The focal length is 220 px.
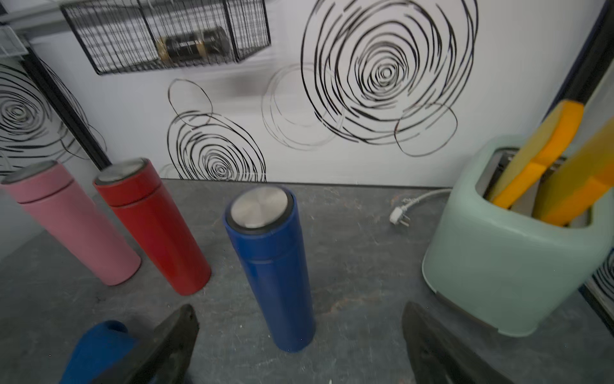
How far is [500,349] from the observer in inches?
10.55

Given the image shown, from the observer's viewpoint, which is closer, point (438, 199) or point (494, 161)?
point (494, 161)

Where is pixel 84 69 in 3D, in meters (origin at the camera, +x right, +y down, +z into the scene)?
(-0.579, -0.302, 0.572)

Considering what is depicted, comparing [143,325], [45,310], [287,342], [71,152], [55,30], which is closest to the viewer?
[287,342]

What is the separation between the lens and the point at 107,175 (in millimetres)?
258

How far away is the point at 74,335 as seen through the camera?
344 mm

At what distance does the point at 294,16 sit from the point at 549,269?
1.635 feet

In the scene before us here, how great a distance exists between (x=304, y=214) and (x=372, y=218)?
149 millimetres

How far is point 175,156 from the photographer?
67.7 centimetres

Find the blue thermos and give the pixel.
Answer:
(276, 266)

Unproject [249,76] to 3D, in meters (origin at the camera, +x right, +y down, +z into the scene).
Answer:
(-0.117, -0.245, 0.493)

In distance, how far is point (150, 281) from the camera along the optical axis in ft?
1.327

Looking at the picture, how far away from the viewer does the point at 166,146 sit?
2.175 feet

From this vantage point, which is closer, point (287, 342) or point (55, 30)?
point (287, 342)

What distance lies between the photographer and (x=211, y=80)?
0.517 m

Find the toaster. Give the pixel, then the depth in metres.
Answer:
(504, 266), 0.226 metres

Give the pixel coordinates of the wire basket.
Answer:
(116,50)

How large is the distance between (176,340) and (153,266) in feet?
1.446

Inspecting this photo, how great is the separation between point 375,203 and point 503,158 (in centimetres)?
23.5

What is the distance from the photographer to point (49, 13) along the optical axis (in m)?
0.496
